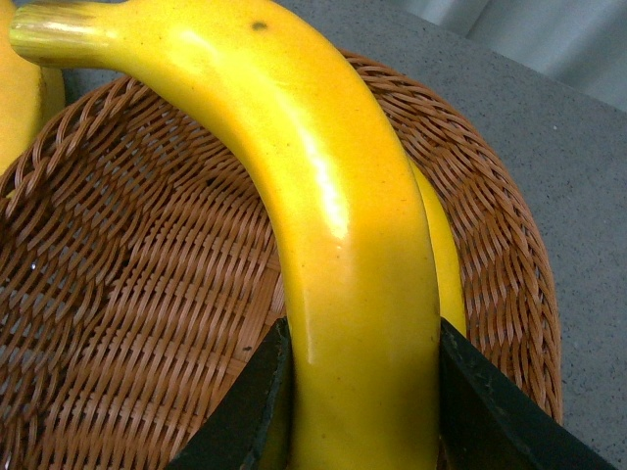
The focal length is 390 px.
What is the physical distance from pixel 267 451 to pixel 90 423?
154 millimetres

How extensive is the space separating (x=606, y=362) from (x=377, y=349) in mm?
273

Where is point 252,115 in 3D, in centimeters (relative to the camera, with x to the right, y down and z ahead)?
(-1.4, -2.8, 8.6)

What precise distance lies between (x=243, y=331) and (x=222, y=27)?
0.157 m

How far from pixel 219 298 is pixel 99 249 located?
66 millimetres

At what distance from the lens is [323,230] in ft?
0.265

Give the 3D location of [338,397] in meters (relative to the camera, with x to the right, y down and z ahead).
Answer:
(0.005, 0.032, 0.079)

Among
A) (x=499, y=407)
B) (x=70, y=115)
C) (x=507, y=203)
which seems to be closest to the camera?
(x=499, y=407)

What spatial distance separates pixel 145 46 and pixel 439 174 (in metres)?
0.191

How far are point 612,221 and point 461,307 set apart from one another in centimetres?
21.7

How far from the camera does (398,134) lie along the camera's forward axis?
0.250m

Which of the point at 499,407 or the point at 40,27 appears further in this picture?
the point at 40,27

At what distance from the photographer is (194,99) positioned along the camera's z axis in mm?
93

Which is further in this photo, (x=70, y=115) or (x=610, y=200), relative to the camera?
(x=610, y=200)

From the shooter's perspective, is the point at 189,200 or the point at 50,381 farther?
the point at 189,200

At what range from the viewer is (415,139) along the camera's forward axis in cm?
24.6

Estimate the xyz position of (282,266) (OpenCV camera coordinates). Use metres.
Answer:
(-0.007, 0.006, 0.088)

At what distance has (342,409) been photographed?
0.258 feet

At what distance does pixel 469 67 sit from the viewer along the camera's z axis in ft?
1.203

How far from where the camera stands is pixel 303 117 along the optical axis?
8.3 cm

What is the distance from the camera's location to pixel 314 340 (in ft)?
0.265

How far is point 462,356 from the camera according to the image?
0.261ft

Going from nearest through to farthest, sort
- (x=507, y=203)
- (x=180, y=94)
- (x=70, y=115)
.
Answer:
(x=180, y=94) → (x=70, y=115) → (x=507, y=203)
